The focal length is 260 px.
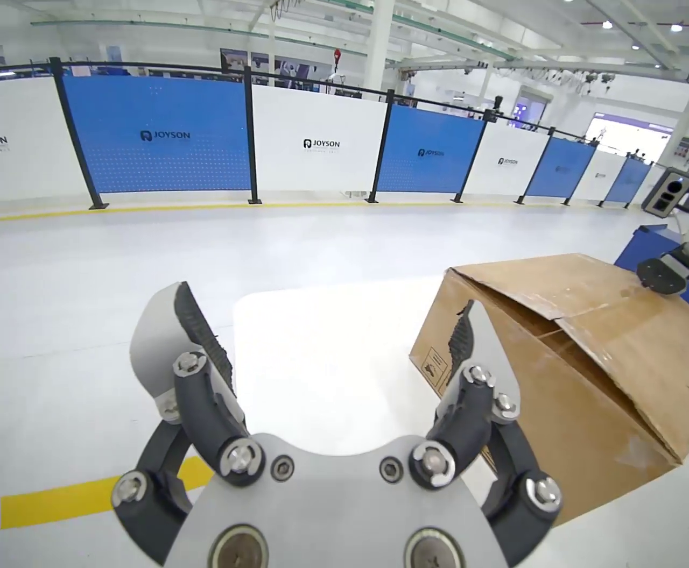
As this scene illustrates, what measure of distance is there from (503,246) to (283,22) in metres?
9.29

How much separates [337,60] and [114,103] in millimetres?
3531

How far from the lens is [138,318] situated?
50.12 inches

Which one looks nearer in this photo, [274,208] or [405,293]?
[405,293]

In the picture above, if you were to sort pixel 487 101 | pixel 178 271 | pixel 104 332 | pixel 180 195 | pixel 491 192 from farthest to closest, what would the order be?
pixel 487 101 → pixel 491 192 → pixel 180 195 → pixel 178 271 → pixel 104 332

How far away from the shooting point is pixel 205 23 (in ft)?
23.09

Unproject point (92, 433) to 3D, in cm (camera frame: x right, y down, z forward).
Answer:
(-85.3, 50.7, 83.7)

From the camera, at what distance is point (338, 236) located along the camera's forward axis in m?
2.26

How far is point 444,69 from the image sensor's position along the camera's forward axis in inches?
326.81

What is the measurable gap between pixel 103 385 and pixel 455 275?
1.33 meters

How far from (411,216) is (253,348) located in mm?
2873

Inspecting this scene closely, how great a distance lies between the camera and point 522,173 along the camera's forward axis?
3.79 meters

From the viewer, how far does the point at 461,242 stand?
2510 mm

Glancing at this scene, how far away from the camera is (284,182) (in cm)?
266.8

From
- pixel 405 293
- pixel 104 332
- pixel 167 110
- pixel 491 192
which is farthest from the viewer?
pixel 491 192

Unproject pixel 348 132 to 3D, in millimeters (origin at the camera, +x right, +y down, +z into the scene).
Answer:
(144, -1626, 2622)

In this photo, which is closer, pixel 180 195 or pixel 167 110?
pixel 167 110

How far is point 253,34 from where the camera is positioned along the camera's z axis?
7.41m

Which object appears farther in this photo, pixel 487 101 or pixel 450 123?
pixel 487 101

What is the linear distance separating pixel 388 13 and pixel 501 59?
8603 millimetres

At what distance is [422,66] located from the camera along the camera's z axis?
8.27 meters

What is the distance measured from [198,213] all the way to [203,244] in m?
0.59

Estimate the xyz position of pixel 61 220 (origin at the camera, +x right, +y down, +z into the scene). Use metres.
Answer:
(-2.207, -0.562, 1.925)
